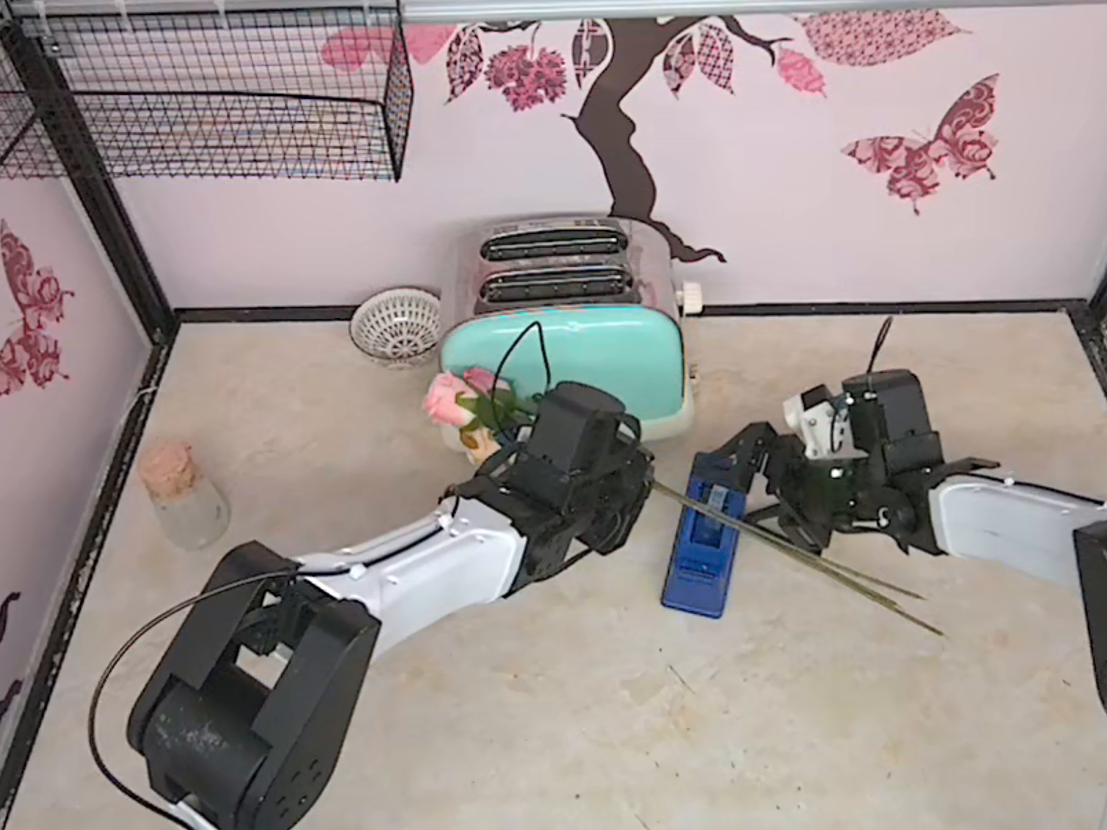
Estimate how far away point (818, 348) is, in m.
1.203
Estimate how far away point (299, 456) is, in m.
1.102
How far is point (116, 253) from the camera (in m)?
1.152
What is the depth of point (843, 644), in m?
0.957
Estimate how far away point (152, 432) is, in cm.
112.6
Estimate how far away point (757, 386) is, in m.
1.155
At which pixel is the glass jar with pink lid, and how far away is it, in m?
(193, 508), 0.985 m
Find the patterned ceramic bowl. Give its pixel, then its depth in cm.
(395, 322), 119.2 cm
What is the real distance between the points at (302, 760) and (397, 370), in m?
0.680
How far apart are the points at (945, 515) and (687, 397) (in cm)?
40.6
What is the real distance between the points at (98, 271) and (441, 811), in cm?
73.0
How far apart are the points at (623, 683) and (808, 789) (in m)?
0.187
